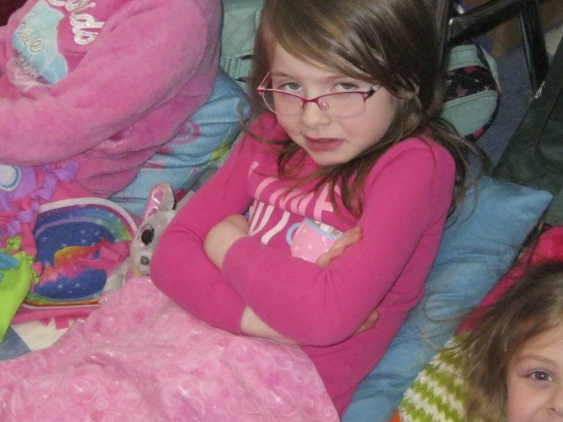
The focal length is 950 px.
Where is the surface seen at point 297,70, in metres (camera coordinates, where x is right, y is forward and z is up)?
(0.02, 1.25, 0.19)

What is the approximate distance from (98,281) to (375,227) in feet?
2.11

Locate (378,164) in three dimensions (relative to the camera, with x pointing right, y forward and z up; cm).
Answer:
(13, 129, 6)

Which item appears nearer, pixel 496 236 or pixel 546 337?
pixel 546 337

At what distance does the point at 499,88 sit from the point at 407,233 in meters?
0.78

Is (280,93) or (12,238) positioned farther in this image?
(12,238)

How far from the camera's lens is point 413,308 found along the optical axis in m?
1.52

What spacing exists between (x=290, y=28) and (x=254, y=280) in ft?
1.10

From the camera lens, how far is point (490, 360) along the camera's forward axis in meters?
1.33

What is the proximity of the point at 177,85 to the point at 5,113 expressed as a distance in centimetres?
28

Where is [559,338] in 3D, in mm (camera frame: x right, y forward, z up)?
(350, 1204, -160)

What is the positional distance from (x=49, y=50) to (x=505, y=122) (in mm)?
993

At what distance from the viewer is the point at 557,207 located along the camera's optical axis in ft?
5.05

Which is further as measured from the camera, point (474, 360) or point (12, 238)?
point (12, 238)

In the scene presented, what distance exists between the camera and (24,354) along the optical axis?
5.34 ft

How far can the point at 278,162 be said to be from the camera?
1402 millimetres

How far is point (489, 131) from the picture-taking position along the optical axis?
207cm

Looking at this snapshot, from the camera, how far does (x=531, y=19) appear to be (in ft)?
6.23

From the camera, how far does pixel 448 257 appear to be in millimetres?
1548

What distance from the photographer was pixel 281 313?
4.10 ft

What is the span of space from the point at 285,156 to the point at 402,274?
9.5 inches
